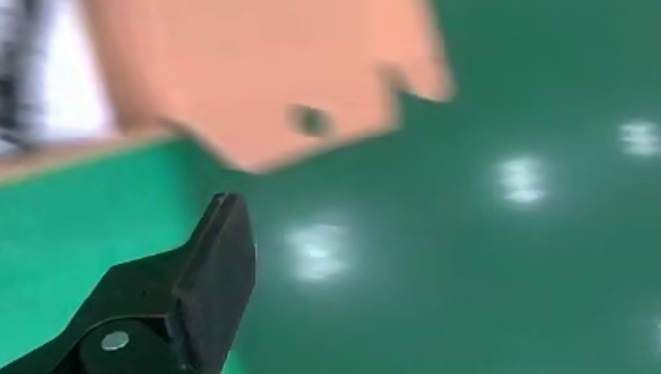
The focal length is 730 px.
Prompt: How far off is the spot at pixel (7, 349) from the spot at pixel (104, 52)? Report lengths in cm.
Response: About 17.6cm.

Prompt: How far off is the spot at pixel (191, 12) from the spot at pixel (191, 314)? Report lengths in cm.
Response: About 34.5cm.

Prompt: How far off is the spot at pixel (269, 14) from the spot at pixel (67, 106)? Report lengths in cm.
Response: About 13.0cm.

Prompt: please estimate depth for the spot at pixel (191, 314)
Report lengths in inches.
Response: About 4.6in.

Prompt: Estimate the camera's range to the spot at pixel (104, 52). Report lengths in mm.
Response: About 459mm.

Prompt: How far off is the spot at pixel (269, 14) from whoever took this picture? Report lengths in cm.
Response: About 46.7cm.

